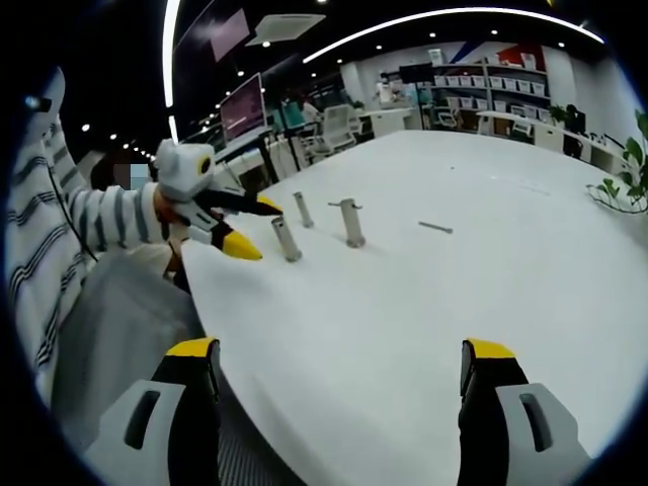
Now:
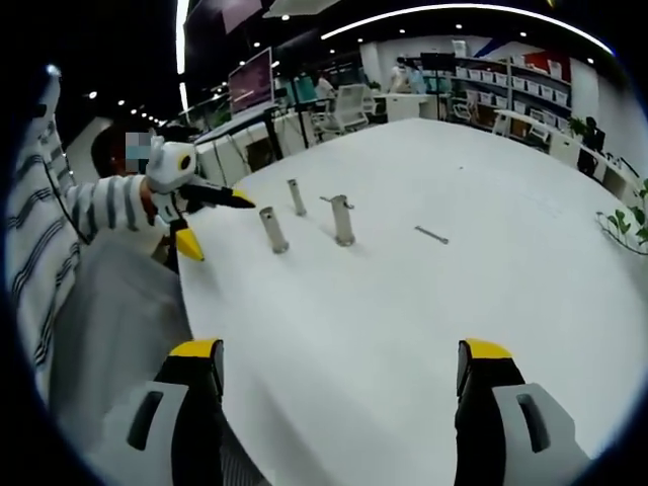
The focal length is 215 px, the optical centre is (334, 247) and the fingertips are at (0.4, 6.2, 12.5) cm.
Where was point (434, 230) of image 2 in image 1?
[437, 222]
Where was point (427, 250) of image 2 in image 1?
[433, 243]
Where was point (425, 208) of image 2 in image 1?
[425, 205]
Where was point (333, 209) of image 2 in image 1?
[342, 212]
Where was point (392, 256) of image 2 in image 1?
[402, 251]
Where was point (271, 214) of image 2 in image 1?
[283, 222]
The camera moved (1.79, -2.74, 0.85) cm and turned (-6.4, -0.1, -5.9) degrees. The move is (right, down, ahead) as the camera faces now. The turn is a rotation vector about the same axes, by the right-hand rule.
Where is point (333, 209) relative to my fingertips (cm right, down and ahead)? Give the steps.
Match in image 1: (342, 212)
Lens distortion: small
Corrected for the turn = (342, 212) rotated by (6.4, 0.1, 5.9) degrees = (347, 188)
Shift in y = 188 - 209 = -21 px
Pixels from centre = 188 - 247 = -59 px
Depth = (focal length * move down - pixels from centre * move ahead) / shift = (215 * (-2.74) - (-59) * 0.85) / (-21) = (-589.1 - (-50.15)) / (-21) = -538.95 / (-21) = 25.7 cm
Right of the camera: about -0.1 cm
Down from the camera: about -4.7 cm
Offset = (right, down, depth) - fingertips = (-0.1, -4.7, 25.7) - (0.4, 6.2, 12.5) = (-0.5, -10.9, 13.2) cm
Would closing now pinch that exact spot? no
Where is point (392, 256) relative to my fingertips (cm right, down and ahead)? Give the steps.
Match in image 1: (402, 251)
Lens distortion: small
Corrected for the turn = (402, 251) rotated by (6.4, 0.1, 5.9) degrees = (403, 234)
Shift in y = 234 - 256 = -22 px
Pixels from centre = 234 - 247 = -13 px
Depth = (focal length * move down - pixels from centre * move ahead) / shift = (215 * (-2.74) - (-13) * 0.85) / (-22) = (-589.1 - (-11.05)) / (-22) = -578.05 / (-22) = 26.3 cm
Right of the camera: about 7.3 cm
Down from the camera: about 1.1 cm
Offset = (right, down, depth) - fingertips = (7.3, 1.1, 26.3) - (0.4, 6.2, 12.5) = (6.9, -5.1, 13.8) cm
Would closing now pinch that exact spot? no
